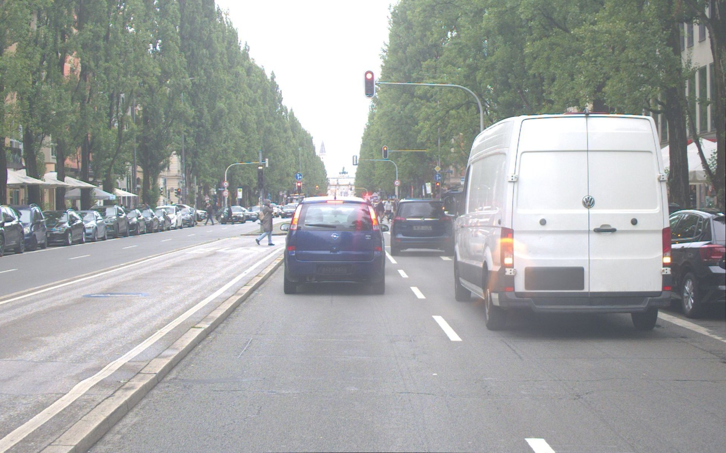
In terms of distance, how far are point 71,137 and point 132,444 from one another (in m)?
70.3

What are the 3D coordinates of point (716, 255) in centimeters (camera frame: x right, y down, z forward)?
(454, 42, 1651)

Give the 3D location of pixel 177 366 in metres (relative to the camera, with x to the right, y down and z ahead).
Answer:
(-1.60, 1.25, 11.29)

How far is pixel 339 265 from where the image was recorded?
20.8m

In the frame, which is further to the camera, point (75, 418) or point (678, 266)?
point (678, 266)

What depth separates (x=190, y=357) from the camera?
1219 centimetres

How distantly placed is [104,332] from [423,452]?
22.8ft

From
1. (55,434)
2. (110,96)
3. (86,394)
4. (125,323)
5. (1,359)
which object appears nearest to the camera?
(55,434)

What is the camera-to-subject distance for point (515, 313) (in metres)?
15.1

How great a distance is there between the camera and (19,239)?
4211cm

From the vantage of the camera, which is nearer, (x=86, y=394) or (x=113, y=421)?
(x=113, y=421)

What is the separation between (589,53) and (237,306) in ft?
76.2

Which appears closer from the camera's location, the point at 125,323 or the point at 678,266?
the point at 678,266

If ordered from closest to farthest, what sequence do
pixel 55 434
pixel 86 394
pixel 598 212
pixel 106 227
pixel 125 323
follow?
1. pixel 55 434
2. pixel 86 394
3. pixel 598 212
4. pixel 125 323
5. pixel 106 227

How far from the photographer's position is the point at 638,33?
30.9 meters

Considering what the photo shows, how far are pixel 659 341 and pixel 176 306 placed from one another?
6516 mm

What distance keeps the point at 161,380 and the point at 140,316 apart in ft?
18.8

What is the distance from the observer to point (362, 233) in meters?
20.8

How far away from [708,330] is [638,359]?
3030mm

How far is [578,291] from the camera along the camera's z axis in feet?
46.7

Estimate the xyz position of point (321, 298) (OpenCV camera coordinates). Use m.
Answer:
(-0.61, 1.20, 20.26)

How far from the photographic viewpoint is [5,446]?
757cm

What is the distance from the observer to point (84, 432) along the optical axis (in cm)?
804
